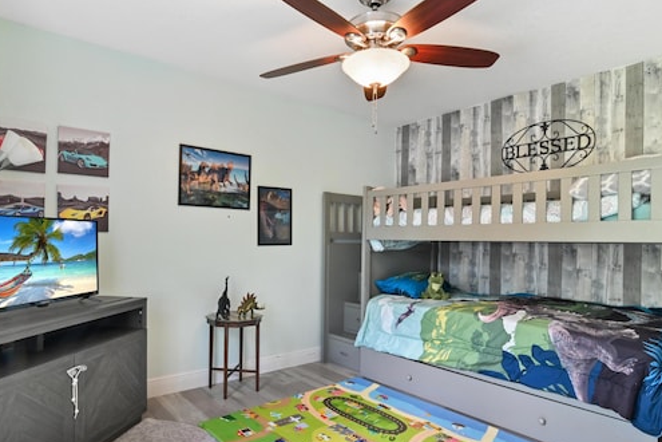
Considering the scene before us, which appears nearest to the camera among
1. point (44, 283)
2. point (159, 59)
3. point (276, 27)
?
point (44, 283)

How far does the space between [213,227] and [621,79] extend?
132 inches

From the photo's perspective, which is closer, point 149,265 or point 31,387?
point 31,387

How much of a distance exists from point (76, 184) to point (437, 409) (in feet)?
9.60

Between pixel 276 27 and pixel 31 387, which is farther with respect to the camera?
pixel 276 27

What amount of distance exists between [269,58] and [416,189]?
59.2 inches

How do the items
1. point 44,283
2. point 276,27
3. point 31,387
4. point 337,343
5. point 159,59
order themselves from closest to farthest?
1. point 31,387
2. point 44,283
3. point 276,27
4. point 159,59
5. point 337,343

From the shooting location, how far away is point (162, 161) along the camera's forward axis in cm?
297

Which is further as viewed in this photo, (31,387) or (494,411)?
(494,411)

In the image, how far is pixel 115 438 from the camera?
2.18 metres

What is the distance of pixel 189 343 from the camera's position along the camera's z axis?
120 inches

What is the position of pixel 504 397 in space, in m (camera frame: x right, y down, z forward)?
(1.09, 1.12, 2.56)

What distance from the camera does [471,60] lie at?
7.18ft

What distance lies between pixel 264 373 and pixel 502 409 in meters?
1.90

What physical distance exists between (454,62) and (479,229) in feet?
3.82

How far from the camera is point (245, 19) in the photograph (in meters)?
2.41

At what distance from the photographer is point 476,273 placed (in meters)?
3.99

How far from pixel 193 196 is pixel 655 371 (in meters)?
3.07

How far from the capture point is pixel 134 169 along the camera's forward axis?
282 cm

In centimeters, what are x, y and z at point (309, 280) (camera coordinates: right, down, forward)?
(-22, 59, 389)

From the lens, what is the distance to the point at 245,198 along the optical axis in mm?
3413

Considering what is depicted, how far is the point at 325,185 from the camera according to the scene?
13.3 feet

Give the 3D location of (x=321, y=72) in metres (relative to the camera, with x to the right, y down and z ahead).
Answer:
(-0.08, -1.16, 3.20)
